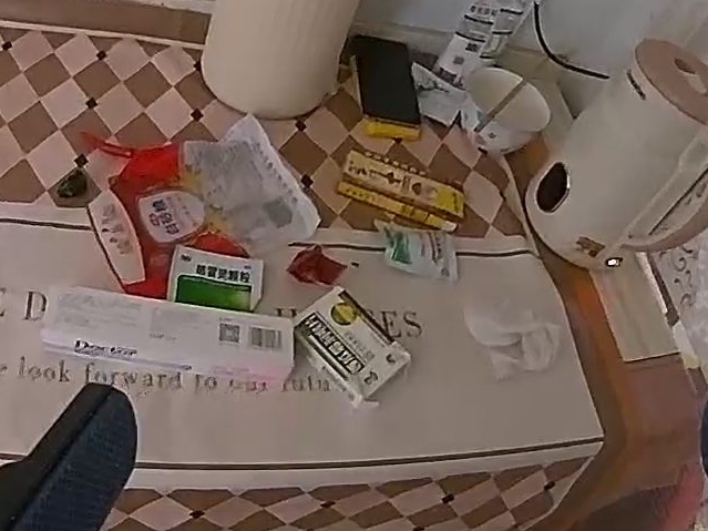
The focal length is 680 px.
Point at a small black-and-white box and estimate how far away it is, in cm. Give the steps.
Pixel: (351, 345)
Opposite edges: (308, 306), (385, 386)
Span in pixels = √((385 - 308)² + (386 - 306)²) = 111 px
Physical span ≈ 10.3 cm
Depth = focal length × physical span / span in pixels = 680 × 10.3 / 111 = 63.1 cm
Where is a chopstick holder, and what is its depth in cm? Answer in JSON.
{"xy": [285, 23], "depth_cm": 67.7}
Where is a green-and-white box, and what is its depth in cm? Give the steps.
Pixel: (215, 275)
Opposite edges: (170, 273), (261, 286)
Span in pixels = √((261 - 170)² + (286 - 273)²) = 92 px
Physical span ≈ 8.6 cm
Depth = focal length × physical span / span in pixels = 680 × 8.6 / 92 = 63.6 cm
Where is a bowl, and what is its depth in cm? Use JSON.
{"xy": [506, 106], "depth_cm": 87.6}
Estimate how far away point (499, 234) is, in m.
0.798
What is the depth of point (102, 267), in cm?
55.1
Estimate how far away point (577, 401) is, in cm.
68.4
